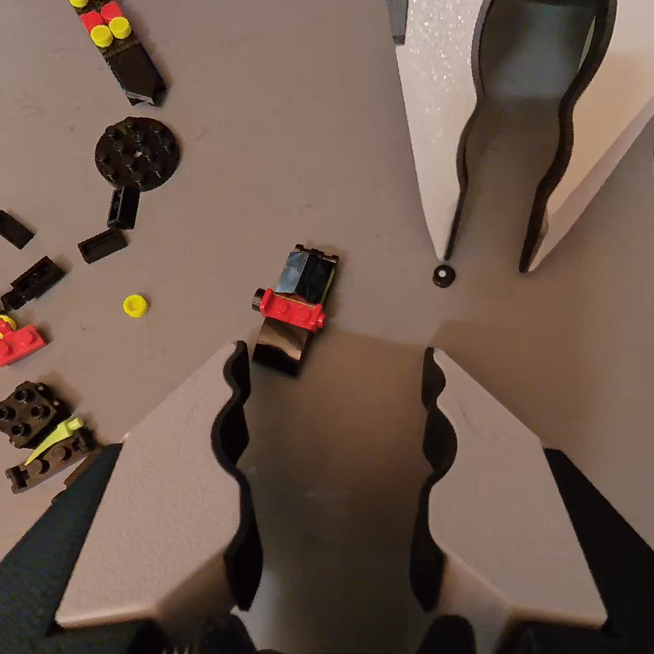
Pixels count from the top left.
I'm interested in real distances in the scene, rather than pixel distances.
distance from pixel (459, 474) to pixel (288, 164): 145 millimeters.
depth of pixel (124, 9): 219 millimeters.
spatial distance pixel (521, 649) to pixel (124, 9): 268 millimeters.
